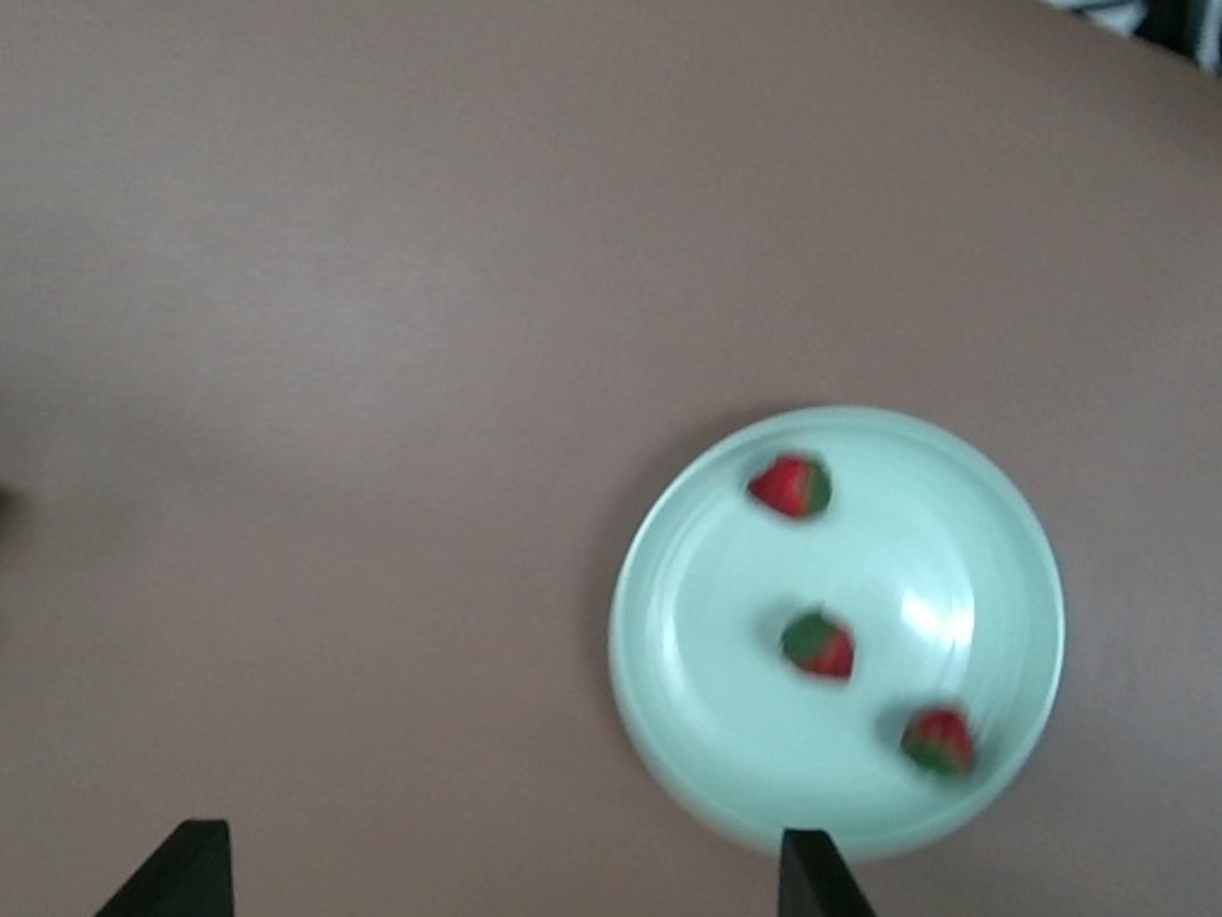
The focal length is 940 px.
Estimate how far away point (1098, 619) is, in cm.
43.0
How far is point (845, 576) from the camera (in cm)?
43.5
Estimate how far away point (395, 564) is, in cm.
45.2
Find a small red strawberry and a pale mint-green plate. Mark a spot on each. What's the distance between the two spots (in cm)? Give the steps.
Small red strawberry: at (790, 487), depth: about 40.8 cm
Pale mint-green plate: at (929, 552), depth: about 43.1 cm
Gap in the image plane: about 7.6 cm
Depth gap = 43.1 - 40.8 = 2.3 cm
Total distance = sqrt(gap in the image plane^2 + depth gap^2) = sqrt(7.6^2 + 2.3^2) = 7.9 cm
